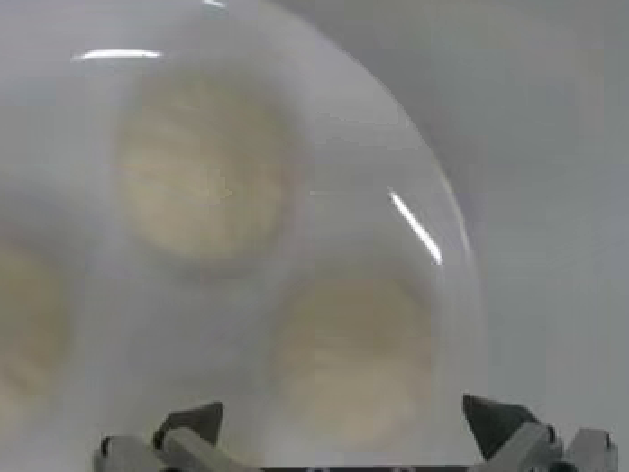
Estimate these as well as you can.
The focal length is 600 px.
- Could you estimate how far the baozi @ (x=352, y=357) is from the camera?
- 293 millimeters.
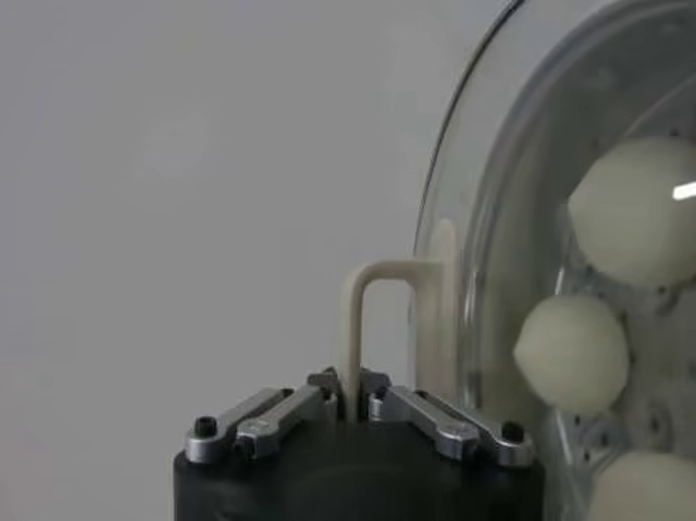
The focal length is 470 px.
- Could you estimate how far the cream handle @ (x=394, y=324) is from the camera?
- 511 millimeters.
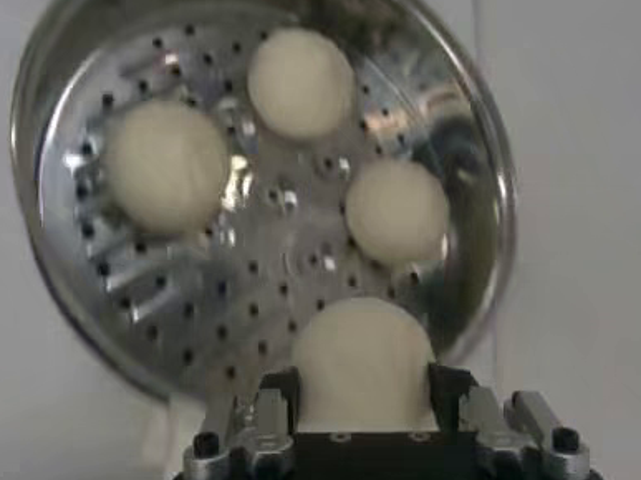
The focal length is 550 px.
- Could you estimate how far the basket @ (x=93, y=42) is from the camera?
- 335 millimeters.
